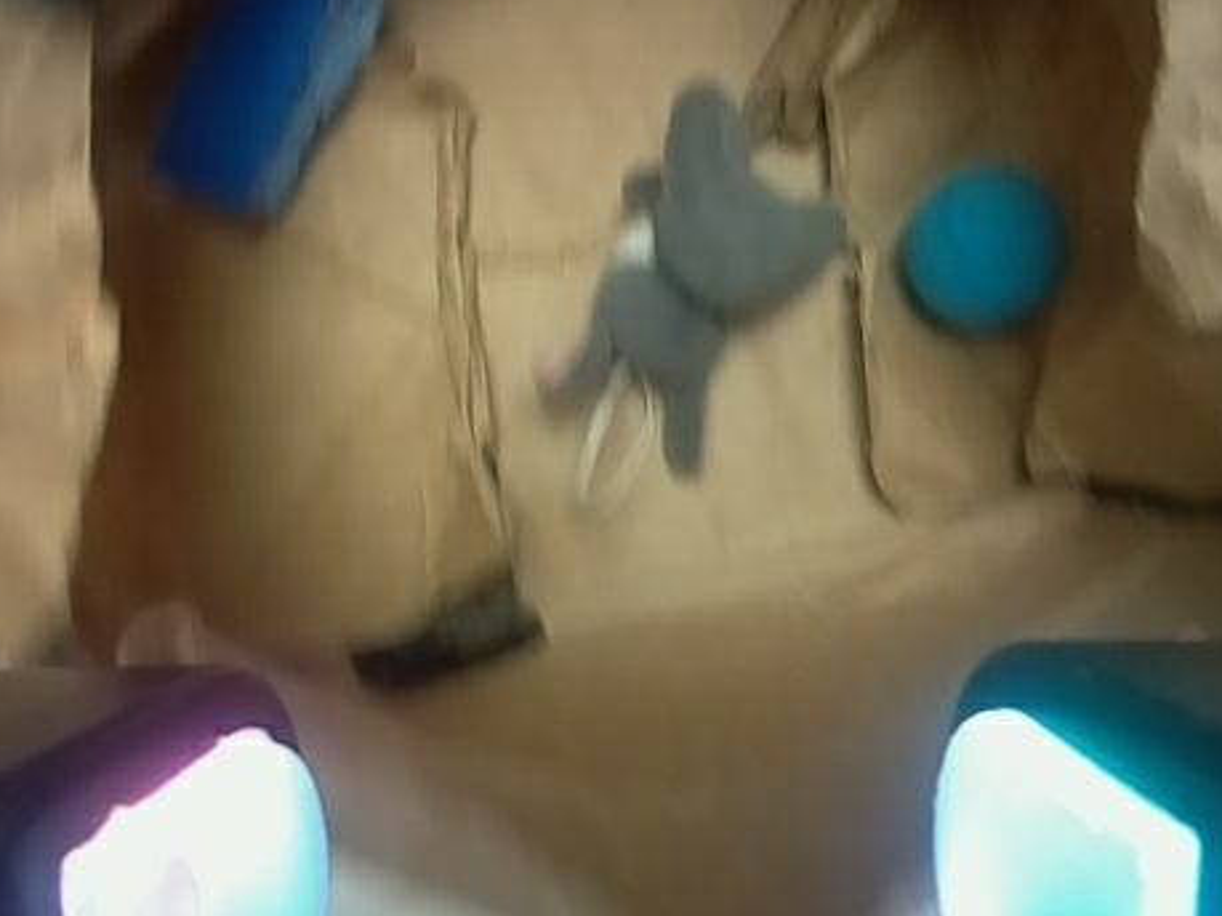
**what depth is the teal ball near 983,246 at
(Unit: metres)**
0.22 m

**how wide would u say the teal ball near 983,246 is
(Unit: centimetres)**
4 cm

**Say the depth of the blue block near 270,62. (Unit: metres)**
0.20 m

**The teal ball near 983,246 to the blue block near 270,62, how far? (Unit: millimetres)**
177 mm

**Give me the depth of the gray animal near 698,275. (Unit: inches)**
8 in

